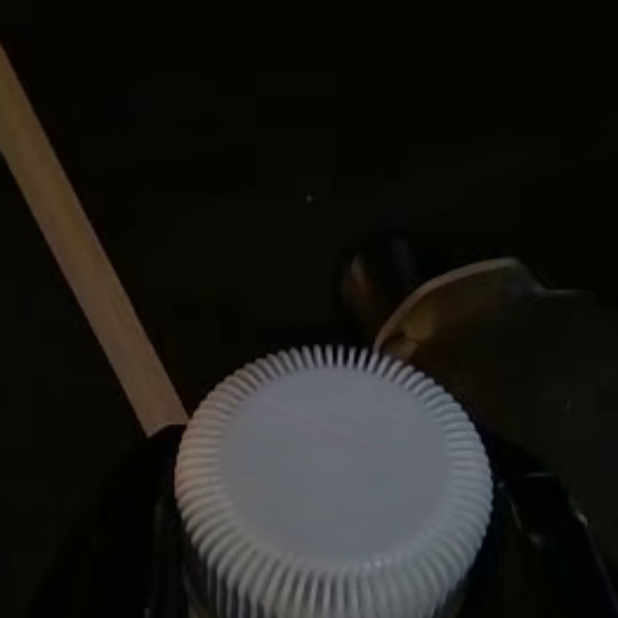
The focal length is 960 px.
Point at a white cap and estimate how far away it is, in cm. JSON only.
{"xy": [333, 482], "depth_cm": 8.4}
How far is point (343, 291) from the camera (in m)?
0.597
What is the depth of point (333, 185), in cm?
58.5
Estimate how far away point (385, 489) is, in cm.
8.4
